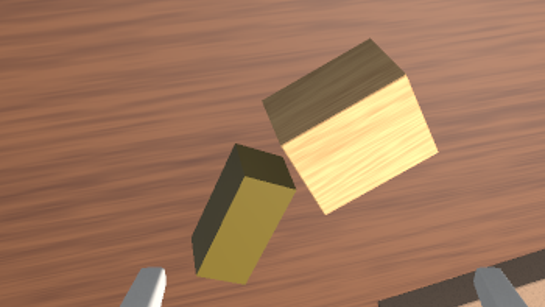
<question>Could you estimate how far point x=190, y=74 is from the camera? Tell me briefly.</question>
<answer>23.6 centimetres.</answer>
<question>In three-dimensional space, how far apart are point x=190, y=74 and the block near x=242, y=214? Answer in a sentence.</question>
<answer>It's about 6.5 centimetres.</answer>
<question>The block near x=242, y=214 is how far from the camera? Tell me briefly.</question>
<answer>Approximately 24.6 centimetres.</answer>
